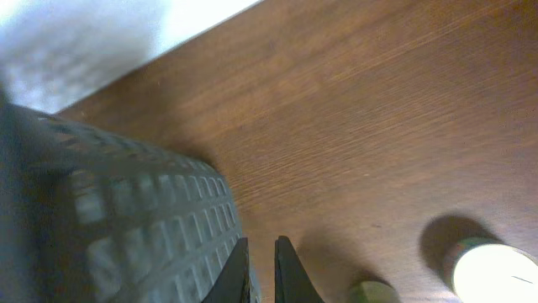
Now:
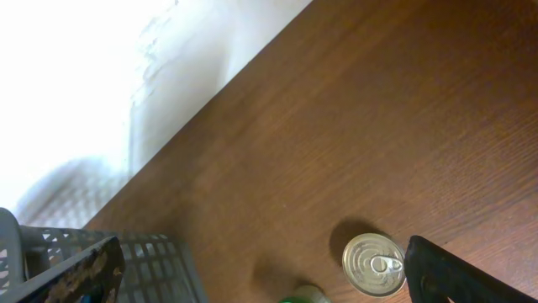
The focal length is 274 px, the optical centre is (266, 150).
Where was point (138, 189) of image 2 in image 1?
[131, 96]
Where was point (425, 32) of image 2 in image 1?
out of view
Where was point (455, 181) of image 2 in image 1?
out of view
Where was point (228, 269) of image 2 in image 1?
[259, 236]
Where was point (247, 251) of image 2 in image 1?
[294, 219]
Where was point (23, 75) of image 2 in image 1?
out of view
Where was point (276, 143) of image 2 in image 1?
[374, 85]
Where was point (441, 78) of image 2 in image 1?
out of view
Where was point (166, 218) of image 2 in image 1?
[173, 147]
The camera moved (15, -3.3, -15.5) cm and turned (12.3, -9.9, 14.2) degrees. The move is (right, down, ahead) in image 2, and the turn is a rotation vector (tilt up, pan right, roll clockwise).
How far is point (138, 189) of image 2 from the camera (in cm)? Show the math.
Same point in image 1: (131, 96)
Lens distortion: small
With the camera's turn undone = (131, 96) rotated by (-12.3, 9.9, -14.2) degrees = (185, 183)
Shift in x = 185 - 138 = 47 px
Pixels from centre = 185 - 266 = -81 px
Depth = (focal length × move right - pixels from centre × move ahead) / shift = (274 × 15 - (-81) × (-15.5)) / 47 = (4110 - 1255.5) / 47 = 2854.5 / 47 = 60.7 cm
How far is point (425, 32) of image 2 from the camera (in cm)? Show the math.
Same point in image 1: out of view, so can't triangulate
Depth by eye ≈ 38.1 cm
